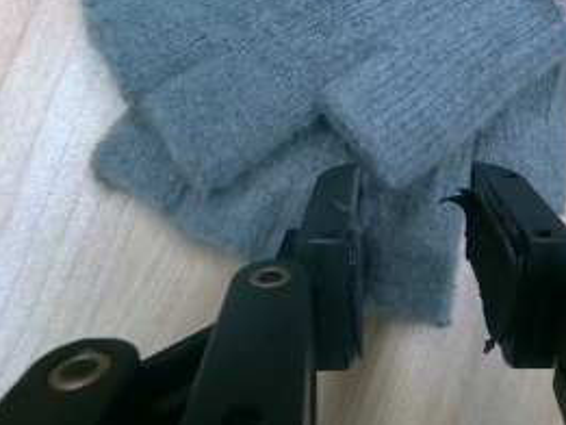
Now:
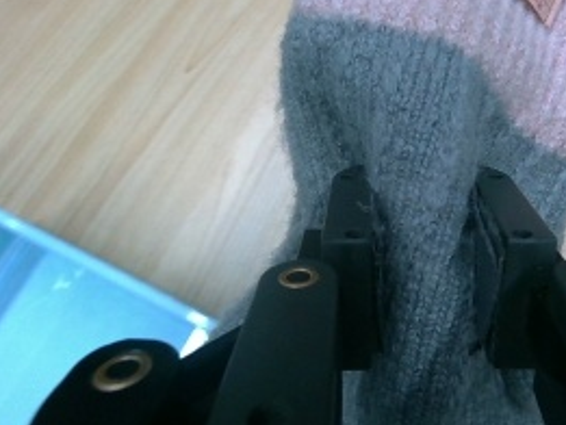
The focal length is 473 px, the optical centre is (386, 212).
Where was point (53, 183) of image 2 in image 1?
out of view
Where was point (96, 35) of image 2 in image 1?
out of view
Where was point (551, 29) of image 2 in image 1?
out of view
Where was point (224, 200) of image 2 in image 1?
out of view
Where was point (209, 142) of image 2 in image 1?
out of view
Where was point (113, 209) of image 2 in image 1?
out of view
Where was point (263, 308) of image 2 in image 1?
on the gripper
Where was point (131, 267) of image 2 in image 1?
out of view
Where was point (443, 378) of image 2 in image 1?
moved
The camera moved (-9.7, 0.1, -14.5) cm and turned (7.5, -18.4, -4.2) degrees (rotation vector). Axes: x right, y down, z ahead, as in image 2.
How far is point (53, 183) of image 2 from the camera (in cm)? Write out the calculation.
Match in image 1: out of view, so can't triangulate
Estimated depth ≈ 30.0 cm
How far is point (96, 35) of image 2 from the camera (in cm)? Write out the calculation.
Match in image 1: out of view, so can't triangulate
Estimated depth ≈ 32.7 cm
